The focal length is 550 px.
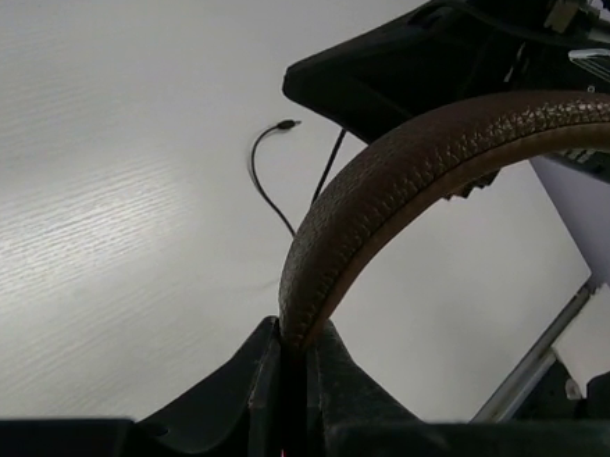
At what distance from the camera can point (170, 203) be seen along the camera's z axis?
0.425m

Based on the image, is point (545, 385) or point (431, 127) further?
point (545, 385)

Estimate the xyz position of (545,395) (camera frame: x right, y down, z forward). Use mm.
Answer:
(269, 186, 587)

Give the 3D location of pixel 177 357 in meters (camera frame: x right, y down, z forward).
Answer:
(-0.091, 0.092, 0.384)

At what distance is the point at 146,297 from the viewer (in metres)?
0.387

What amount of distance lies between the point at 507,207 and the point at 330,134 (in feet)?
0.910

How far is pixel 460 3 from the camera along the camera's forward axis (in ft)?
0.693

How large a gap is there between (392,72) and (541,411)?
47.7cm

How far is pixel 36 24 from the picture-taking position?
418mm

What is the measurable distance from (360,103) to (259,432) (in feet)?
0.640

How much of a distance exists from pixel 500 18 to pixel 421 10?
39mm

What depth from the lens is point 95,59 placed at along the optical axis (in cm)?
43.5

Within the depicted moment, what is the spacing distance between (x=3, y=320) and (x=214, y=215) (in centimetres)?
17.1

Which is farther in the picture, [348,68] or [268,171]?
[268,171]

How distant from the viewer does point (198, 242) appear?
0.426m

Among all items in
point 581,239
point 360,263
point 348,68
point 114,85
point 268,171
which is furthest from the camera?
point 581,239

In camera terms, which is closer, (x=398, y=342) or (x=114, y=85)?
(x=114, y=85)

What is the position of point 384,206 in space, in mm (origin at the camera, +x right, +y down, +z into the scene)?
(16, -4, 112)

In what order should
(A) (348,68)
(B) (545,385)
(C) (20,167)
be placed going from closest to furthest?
(A) (348,68)
(C) (20,167)
(B) (545,385)

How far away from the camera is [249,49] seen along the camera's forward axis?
53.2cm

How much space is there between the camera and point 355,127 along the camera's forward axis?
0.848 ft

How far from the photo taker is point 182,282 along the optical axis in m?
0.407

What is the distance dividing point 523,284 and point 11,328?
0.547 meters
